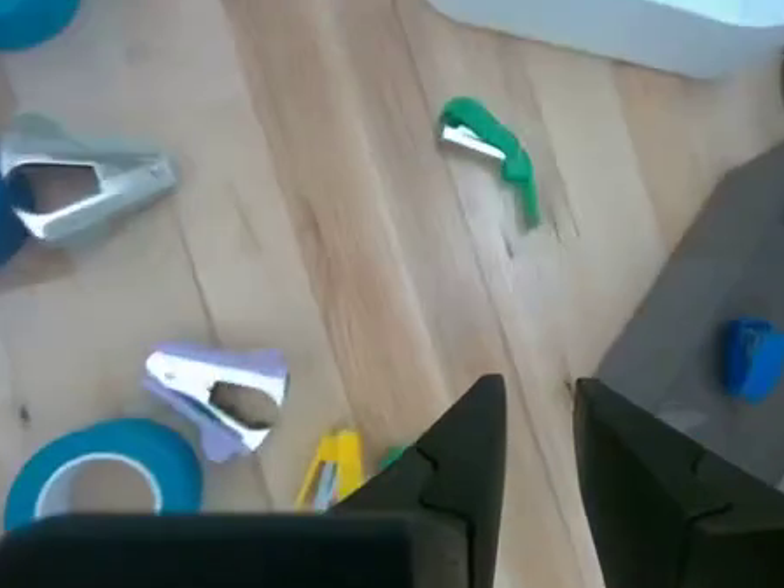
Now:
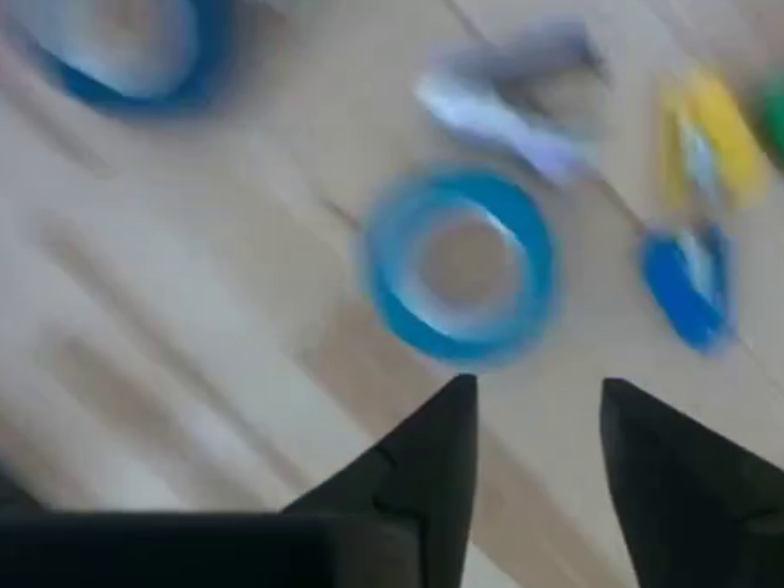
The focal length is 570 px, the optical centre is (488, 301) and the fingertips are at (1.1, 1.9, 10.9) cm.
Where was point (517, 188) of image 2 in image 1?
[190, 449]
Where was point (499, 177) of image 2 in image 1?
[180, 435]
